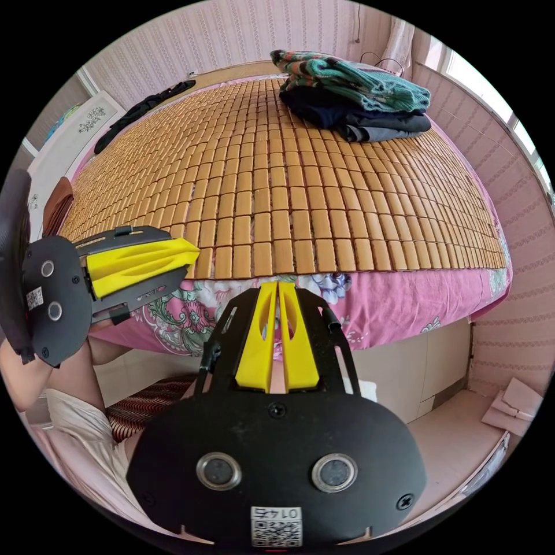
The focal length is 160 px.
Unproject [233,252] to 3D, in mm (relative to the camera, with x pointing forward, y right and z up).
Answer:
(194, -56, 38)

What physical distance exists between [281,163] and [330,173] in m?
0.078

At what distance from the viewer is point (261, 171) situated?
0.695 ft

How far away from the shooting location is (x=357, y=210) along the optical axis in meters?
0.195

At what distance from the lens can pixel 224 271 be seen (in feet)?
0.620

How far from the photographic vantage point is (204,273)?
190 millimetres

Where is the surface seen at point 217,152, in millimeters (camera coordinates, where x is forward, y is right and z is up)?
(228, -114, 241)

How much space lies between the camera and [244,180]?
211 millimetres

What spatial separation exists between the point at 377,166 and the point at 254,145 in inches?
8.73

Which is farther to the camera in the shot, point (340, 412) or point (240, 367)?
point (240, 367)

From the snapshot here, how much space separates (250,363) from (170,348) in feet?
0.716

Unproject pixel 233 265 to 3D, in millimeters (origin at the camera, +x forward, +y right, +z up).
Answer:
(190, -55, 22)

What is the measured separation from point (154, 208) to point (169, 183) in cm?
5.6

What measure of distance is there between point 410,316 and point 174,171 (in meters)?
0.463

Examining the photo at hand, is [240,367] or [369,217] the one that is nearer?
[240,367]

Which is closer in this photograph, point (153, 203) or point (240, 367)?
point (240, 367)

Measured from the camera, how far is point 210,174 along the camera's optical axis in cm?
21.9

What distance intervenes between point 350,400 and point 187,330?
205 mm

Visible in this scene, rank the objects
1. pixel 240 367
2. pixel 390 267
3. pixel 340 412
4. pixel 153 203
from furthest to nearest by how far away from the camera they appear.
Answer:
pixel 153 203
pixel 390 267
pixel 240 367
pixel 340 412

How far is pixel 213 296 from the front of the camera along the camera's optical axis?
0.189 m

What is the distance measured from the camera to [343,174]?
206 mm

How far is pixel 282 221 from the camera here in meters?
0.196

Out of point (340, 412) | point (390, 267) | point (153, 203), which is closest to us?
point (340, 412)
